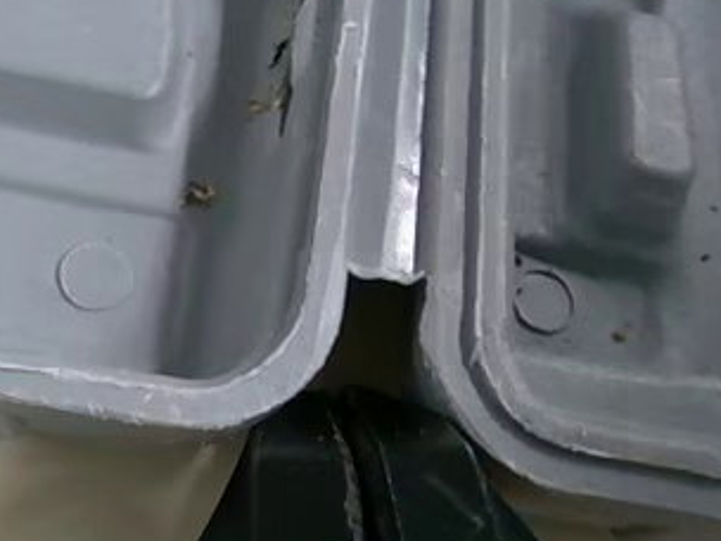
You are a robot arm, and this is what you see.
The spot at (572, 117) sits 0.12 meters from the camera.
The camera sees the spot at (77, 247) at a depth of 0.10 meters.
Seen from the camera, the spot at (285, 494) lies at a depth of 0.07 meters.
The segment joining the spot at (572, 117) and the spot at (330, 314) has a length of 0.05 meters.
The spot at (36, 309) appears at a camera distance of 0.09 meters.
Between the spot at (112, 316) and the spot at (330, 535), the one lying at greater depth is the spot at (112, 316).
